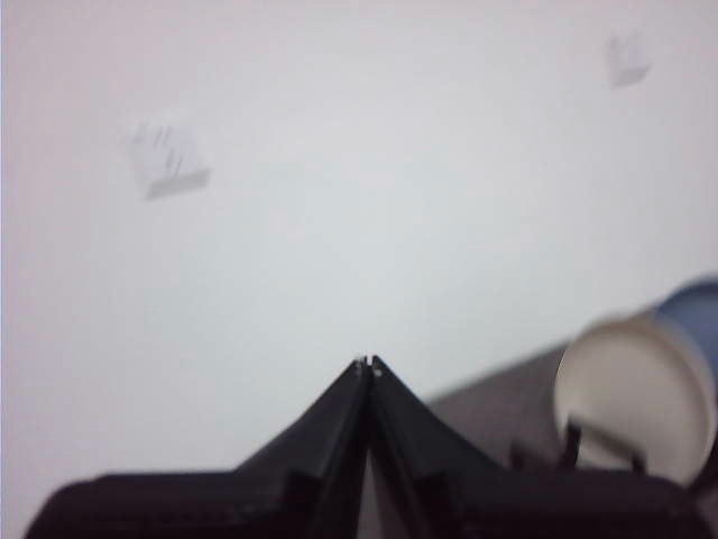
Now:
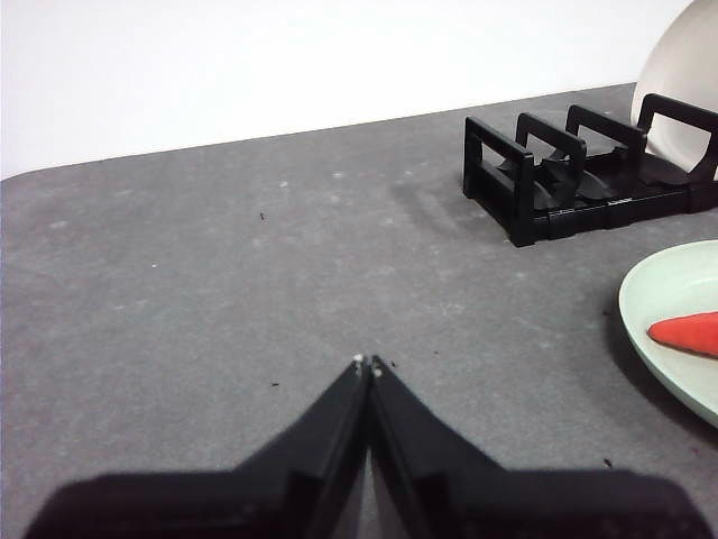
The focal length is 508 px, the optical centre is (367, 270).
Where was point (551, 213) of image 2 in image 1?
out of view
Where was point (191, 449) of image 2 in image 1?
out of view
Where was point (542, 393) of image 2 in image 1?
out of view
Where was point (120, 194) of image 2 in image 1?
out of view
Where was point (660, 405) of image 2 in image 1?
out of view
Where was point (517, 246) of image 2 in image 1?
out of view
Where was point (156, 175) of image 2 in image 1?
out of view
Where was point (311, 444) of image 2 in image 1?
on the gripper
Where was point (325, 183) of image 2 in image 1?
out of view
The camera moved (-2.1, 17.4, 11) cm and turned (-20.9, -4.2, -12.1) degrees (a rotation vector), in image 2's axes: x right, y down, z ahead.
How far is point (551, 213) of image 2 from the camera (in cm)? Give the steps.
In image 1: out of view, so can't triangulate
Estimated depth ≈ 41.8 cm
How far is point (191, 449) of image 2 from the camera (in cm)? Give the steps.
In image 1: out of view, so can't triangulate
Estimated depth ≈ 27.0 cm
